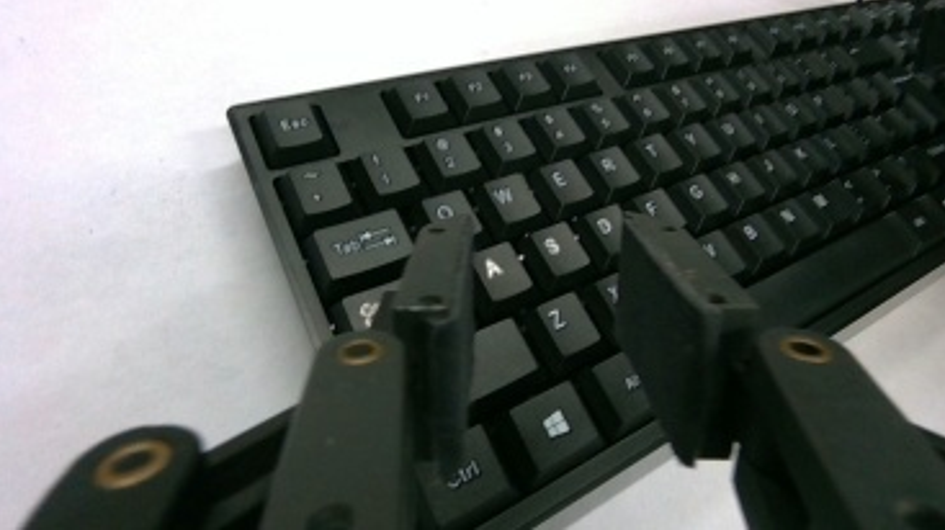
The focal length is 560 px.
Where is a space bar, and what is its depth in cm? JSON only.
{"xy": [838, 271], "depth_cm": 17.8}
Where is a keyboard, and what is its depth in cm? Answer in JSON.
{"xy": [766, 129], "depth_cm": 20.6}
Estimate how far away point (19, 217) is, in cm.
14.0
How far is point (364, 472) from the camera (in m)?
0.05
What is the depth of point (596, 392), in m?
0.14
